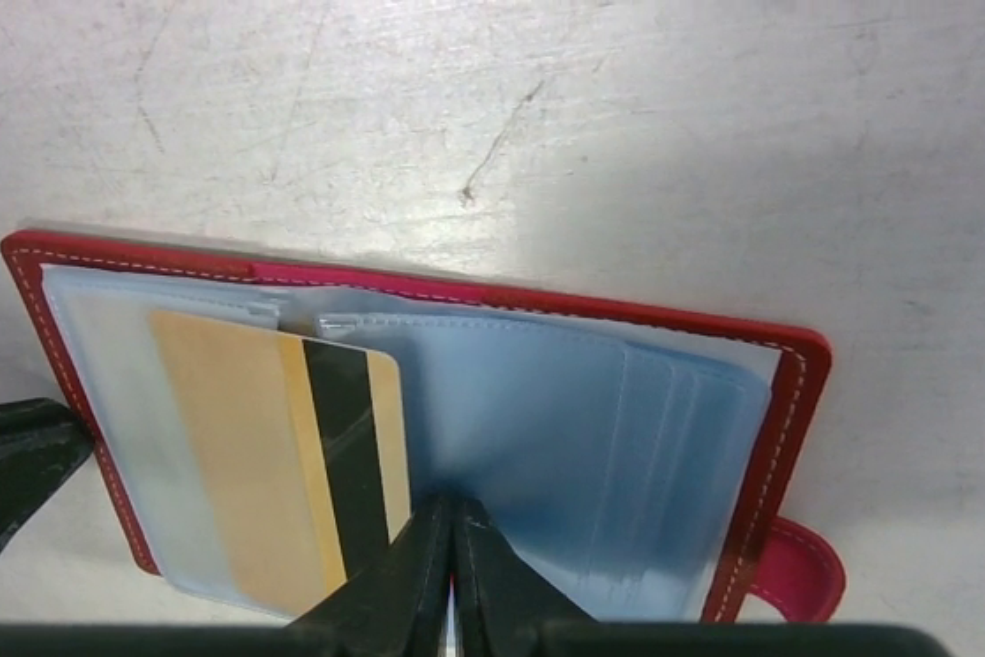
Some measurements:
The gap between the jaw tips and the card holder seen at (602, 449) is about four centimetres.
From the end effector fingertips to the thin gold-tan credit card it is four centimetres.
